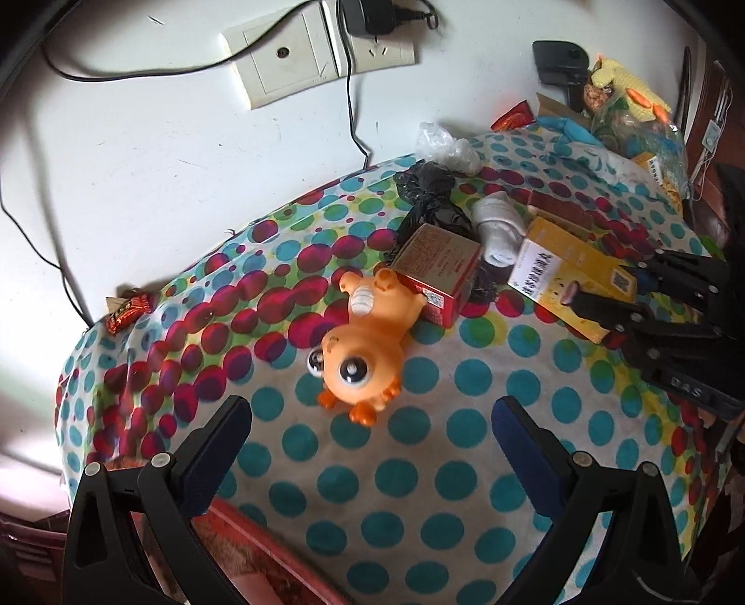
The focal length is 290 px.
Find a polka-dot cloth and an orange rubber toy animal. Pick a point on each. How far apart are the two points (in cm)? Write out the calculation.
Polka-dot cloth: pixel (415, 509), depth ≈ 13.6 cm
Orange rubber toy animal: pixel (358, 360), depth ≈ 13.9 cm
Difference across the image ≈ 9.5 cm
Depth difference = 13.9 − 13.6 = 0.3 cm
Total distance = √(difference across the image² + depth difference²) = √(9.5² + 0.3²) = 9.5 cm
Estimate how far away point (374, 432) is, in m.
0.163
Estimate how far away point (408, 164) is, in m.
0.287
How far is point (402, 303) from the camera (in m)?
0.157
